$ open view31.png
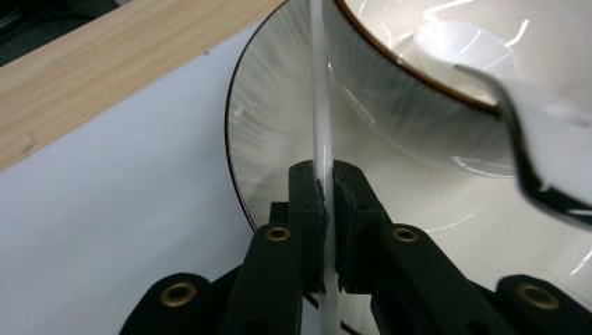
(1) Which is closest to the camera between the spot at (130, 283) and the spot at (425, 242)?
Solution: The spot at (425, 242)
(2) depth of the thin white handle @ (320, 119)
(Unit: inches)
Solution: 4.1 inches
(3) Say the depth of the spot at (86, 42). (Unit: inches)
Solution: 7.7 inches
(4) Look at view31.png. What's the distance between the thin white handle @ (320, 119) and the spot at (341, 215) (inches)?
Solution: 1.5 inches
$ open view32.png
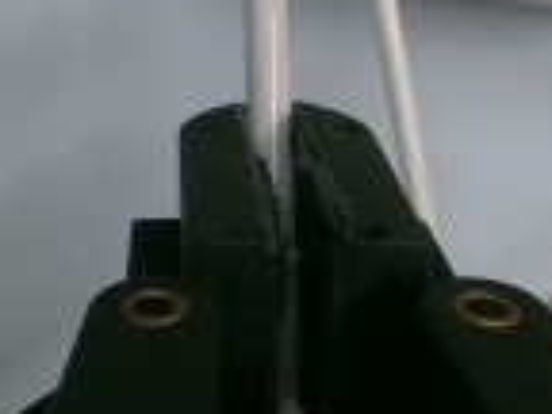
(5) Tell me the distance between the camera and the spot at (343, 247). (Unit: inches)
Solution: 3.1 inches
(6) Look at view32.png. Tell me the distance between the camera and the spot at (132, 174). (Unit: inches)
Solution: 7.0 inches
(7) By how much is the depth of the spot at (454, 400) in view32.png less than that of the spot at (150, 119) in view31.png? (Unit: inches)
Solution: 3.4 inches
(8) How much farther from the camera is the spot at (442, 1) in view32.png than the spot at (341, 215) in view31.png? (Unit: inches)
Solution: 5.1 inches
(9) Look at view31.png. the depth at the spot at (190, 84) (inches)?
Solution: 6.4 inches
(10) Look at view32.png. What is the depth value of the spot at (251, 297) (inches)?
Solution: 3.1 inches
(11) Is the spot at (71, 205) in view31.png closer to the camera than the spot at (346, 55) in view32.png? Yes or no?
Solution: Yes
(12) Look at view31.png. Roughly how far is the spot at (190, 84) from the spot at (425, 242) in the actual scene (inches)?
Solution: 5.5 inches
